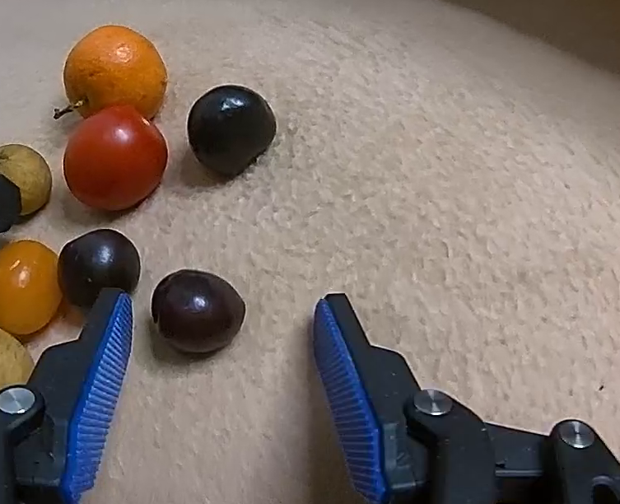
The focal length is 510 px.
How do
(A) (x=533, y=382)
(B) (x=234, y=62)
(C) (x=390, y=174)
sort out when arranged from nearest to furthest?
1. (A) (x=533, y=382)
2. (C) (x=390, y=174)
3. (B) (x=234, y=62)

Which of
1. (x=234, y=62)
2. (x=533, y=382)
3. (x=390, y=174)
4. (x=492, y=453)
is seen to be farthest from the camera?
(x=234, y=62)

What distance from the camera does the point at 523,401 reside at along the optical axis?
0.373ft

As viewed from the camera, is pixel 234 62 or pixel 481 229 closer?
pixel 481 229

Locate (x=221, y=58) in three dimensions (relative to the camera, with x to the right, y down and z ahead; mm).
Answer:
(-31, -70, 174)

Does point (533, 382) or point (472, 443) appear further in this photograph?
point (533, 382)

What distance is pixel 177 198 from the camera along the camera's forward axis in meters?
0.151

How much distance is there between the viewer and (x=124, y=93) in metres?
0.149

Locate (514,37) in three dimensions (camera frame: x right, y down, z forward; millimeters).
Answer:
(77, -73, 161)

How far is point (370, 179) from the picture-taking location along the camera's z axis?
146 millimetres

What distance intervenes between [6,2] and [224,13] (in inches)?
5.61

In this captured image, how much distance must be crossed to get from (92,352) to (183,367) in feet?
0.131

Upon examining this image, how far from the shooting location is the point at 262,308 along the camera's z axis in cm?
13.3

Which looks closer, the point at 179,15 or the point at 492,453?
the point at 492,453

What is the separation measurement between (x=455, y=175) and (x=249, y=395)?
0.271 ft

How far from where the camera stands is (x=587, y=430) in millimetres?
78

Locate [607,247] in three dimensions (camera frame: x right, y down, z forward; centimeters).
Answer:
(8.5, 0.2, 12.7)

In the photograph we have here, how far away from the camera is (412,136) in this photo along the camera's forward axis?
0.492ft

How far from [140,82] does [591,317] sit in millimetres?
153

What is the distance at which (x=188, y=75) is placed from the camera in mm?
172

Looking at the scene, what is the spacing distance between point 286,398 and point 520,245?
0.240ft

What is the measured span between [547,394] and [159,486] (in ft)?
0.319

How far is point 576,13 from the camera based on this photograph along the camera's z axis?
0.514ft
